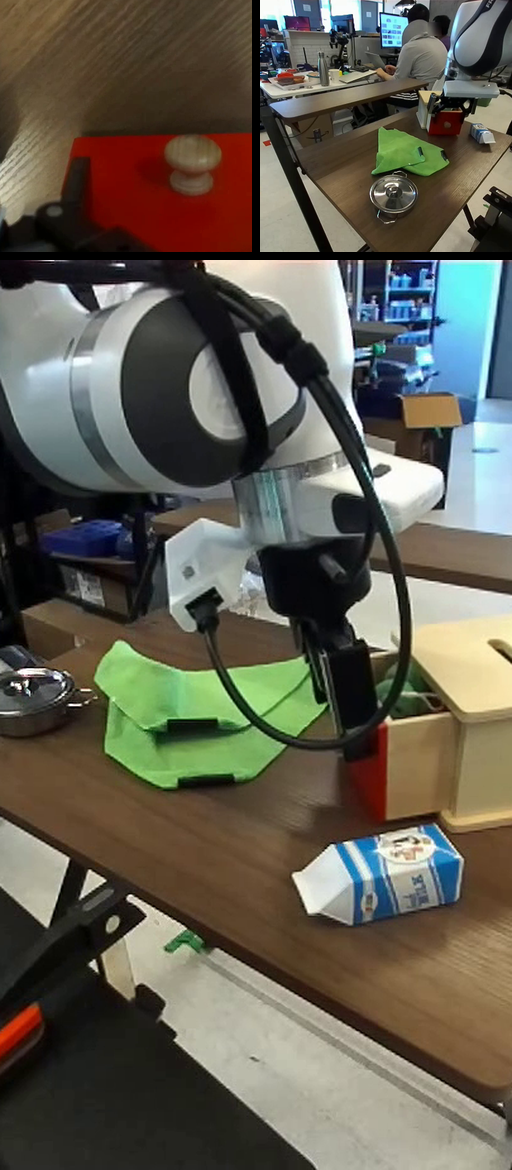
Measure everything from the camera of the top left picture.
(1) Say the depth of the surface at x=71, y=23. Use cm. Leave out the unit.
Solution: 19.5
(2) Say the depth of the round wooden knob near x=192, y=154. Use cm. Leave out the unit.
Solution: 16.5
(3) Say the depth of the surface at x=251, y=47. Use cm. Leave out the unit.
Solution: 19.8
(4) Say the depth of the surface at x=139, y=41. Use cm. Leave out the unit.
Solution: 19.9
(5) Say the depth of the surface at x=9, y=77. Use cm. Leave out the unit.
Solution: 21.0
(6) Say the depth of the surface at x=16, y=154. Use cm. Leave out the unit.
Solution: 23.4
